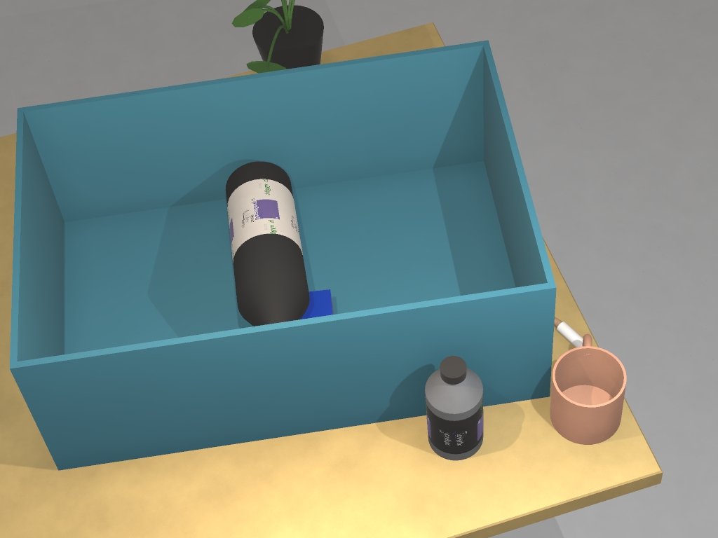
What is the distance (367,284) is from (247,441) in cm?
27.3

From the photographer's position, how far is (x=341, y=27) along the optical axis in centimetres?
327.6

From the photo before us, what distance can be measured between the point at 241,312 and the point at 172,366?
0.167m

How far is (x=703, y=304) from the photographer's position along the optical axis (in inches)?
107.08

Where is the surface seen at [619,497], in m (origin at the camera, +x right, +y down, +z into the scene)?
(0.458, 0.403, 2.478)

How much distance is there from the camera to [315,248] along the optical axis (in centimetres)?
187.6

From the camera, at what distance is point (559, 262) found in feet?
9.212

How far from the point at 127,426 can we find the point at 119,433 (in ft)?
0.056

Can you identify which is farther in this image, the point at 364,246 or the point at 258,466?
the point at 364,246

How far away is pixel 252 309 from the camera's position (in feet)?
5.503

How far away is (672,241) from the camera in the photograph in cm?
282.0

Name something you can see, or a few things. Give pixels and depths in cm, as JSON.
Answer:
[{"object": "mug", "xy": [587, 386], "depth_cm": 171.1}]

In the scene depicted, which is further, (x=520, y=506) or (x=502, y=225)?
(x=502, y=225)

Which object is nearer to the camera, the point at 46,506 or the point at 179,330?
the point at 46,506

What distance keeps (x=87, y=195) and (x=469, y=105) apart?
0.527 m

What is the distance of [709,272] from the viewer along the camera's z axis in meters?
2.765

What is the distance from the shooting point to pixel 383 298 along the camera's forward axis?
181.6 cm

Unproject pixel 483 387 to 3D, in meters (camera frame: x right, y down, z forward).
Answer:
(0.148, 0.141, 1.676)
